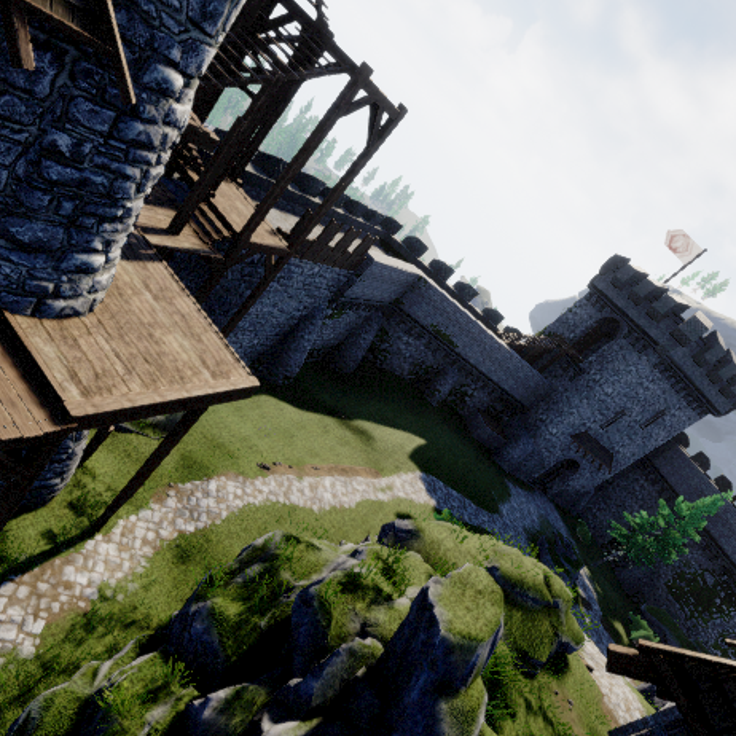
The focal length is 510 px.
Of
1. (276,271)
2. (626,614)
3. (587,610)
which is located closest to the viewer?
(276,271)

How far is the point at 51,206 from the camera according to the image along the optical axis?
787 cm

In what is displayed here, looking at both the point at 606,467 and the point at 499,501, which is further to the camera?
the point at 606,467

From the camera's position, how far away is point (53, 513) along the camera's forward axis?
12281 mm

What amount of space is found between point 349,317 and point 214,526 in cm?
2031

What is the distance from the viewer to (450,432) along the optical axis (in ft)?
128

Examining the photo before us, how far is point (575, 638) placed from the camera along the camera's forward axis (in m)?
16.9

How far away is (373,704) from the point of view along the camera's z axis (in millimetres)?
8151

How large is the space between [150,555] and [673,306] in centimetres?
3868

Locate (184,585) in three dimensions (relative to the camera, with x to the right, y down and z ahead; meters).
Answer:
(-5.15, 6.07, 13.28)

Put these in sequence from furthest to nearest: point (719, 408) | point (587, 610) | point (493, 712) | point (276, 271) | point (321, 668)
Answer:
point (719, 408), point (587, 610), point (276, 271), point (493, 712), point (321, 668)

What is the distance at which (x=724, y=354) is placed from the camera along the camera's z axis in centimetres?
3855

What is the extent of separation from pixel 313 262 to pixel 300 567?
1566 centimetres

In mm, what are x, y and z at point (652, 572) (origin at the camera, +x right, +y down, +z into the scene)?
(24054, 17613, 44093)

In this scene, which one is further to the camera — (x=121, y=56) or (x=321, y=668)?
(x=321, y=668)

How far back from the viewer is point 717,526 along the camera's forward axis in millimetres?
42309

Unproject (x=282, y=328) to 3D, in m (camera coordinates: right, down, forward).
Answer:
(-4.73, -2.03, 27.78)

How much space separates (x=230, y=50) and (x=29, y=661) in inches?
571

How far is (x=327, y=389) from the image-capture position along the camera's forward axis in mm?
33226

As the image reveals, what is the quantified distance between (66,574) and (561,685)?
1509 centimetres

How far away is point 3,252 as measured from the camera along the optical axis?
25.6ft

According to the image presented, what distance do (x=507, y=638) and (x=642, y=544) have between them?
29.2 metres

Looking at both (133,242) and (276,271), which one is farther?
(276,271)
